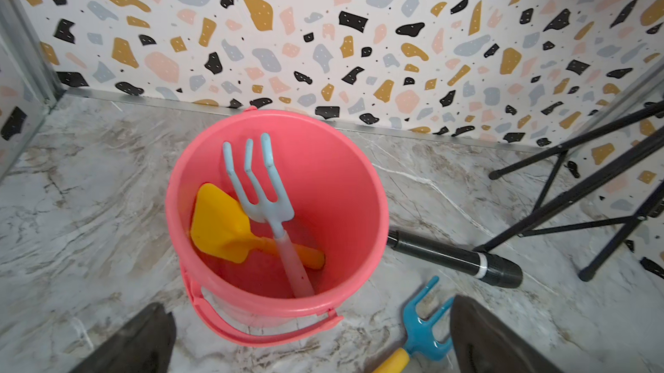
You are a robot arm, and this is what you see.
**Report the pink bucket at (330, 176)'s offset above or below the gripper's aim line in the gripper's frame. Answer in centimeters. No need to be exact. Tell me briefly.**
The gripper should go 10 centimeters down.

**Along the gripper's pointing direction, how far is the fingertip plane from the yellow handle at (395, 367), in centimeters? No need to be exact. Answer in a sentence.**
Measured along the approach axis, the fingertips are short of the yellow handle at (395, 367) by 14 centimeters.

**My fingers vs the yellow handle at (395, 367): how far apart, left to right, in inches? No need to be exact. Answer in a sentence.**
The lateral move that lines the hand up with the yellow handle at (395, 367) is 4 inches to the right.

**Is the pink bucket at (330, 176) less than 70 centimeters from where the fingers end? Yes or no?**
Yes.

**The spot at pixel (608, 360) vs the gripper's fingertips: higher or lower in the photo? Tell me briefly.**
In the photo, the spot at pixel (608, 360) appears lower than the gripper's fingertips.

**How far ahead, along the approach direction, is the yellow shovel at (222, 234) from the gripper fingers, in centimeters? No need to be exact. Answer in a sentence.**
The forward offset of the yellow shovel at (222, 234) from the gripper's fingertips along the approach axis is 18 centimeters.

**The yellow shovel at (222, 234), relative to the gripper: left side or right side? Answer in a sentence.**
For alignment with the yellow shovel at (222, 234), the direction of travel is left.

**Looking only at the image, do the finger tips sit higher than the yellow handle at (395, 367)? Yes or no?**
Yes.

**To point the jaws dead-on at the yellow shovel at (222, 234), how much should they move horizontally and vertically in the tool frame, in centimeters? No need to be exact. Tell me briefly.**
Go 10 centimeters to the left and 13 centimeters down.

